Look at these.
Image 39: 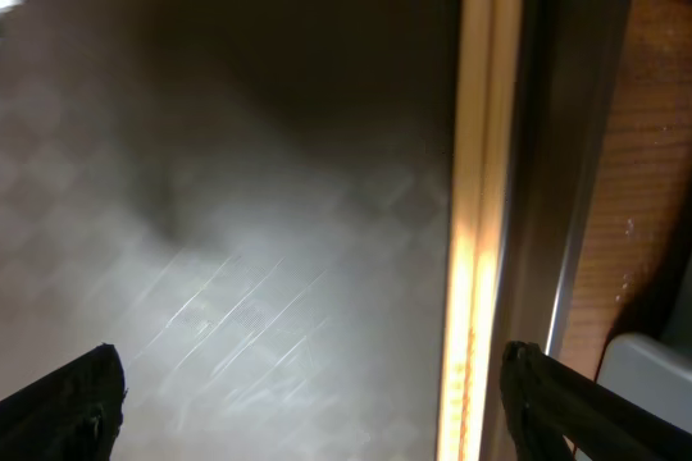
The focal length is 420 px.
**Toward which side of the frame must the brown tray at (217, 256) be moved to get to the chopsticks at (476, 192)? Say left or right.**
Right

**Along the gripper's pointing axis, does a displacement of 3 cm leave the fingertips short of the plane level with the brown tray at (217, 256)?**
Yes

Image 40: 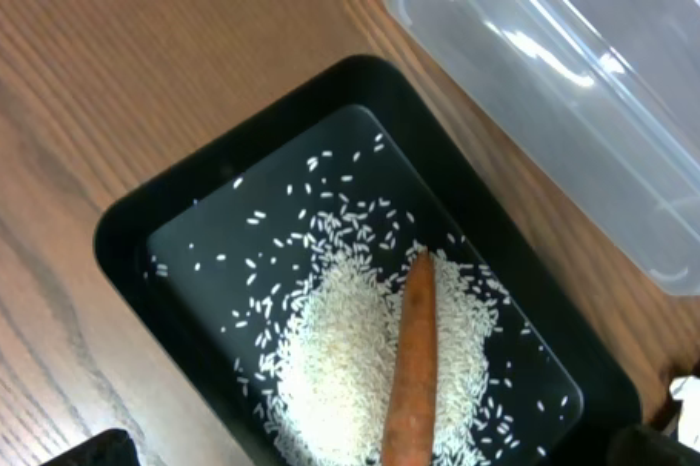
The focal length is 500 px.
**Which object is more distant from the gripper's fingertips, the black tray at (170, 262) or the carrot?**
The black tray

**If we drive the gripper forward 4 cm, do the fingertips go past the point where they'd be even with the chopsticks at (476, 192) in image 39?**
No

